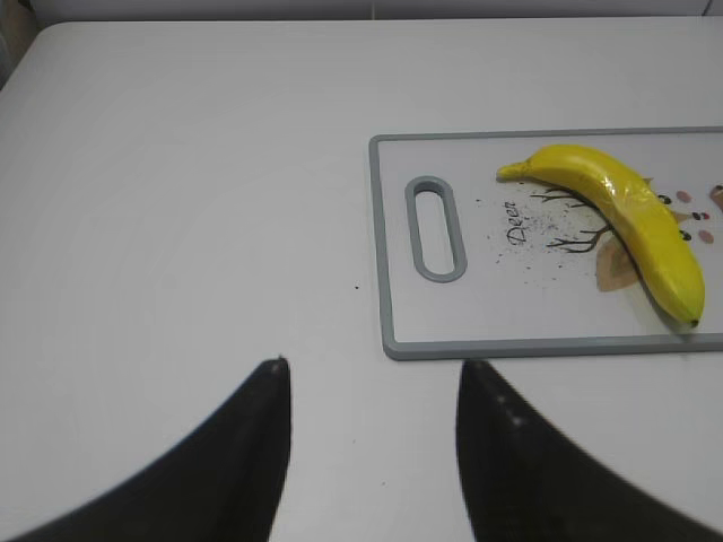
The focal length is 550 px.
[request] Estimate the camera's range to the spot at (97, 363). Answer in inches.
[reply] 14.4 inches, roughly.
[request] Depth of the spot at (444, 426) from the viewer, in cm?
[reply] Its depth is about 34.2 centimetres.
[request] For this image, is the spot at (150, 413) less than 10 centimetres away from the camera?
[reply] no
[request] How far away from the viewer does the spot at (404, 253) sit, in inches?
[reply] Approximately 16.6 inches.
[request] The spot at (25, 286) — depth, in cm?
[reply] The depth is 40.4 centimetres.
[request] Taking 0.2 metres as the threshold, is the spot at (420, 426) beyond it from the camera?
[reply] yes
